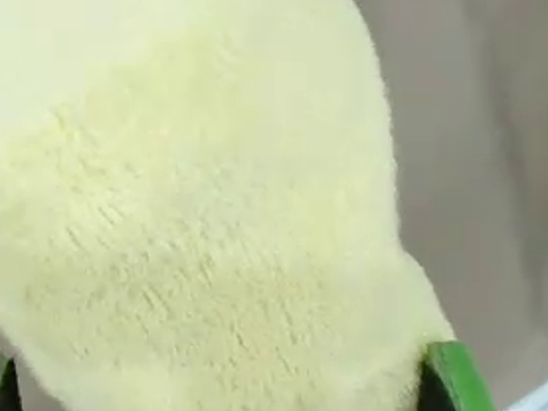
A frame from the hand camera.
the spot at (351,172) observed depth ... 122 mm
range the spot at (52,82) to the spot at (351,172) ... 52 mm
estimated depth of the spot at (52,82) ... 98 mm
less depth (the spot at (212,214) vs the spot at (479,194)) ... The spot at (212,214)
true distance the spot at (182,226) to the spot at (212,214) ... 5 mm
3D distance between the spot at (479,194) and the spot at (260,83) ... 125 mm
